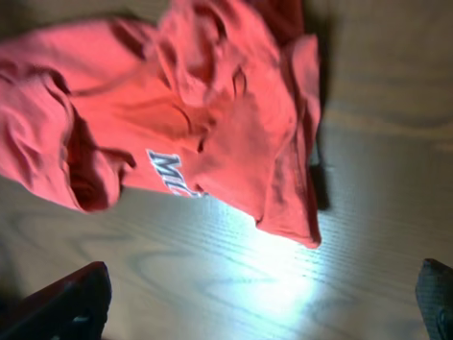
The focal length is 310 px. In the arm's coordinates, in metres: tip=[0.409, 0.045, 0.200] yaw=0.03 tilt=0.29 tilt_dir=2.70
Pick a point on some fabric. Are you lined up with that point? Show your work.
Fabric: at (113, 102)
Going straight down, the gripper lands at: (322, 144)
Gap right in the picture ≈ -0.211 m
Gap up in the picture ≈ 0.036 m
Picture right, in the arm's axes = (cos(yaw), sin(yaw)) = (cos(0.03), sin(0.03)) = (1.000, 0.030)
Picture up, in the arm's axes = (-sin(yaw), cos(yaw)) = (-0.030, 1.000)
Move = gap right × picture right + gap up × picture up = -0.211 × (1.000, 0.030) + 0.036 × (-0.030, 1.000) = (-0.212, 0.030) m
Goal = tip + move = (0.409, 0.045) + (-0.212, 0.030) = (0.197, 0.075) m
Distance to move = √((-0.212)² + 0.030²) = 0.214 m
Lined up (within 0.02 m)? 0.214 ≥ 0.02, so no
